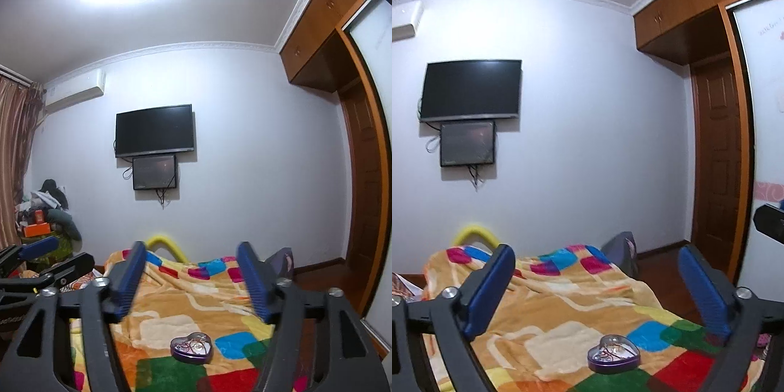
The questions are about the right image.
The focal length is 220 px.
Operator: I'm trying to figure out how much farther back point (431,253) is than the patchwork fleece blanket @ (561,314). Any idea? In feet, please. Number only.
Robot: 2.6
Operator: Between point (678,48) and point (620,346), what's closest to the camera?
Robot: point (620,346)
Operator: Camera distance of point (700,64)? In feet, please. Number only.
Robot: 5.9
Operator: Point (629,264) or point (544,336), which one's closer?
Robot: point (544,336)
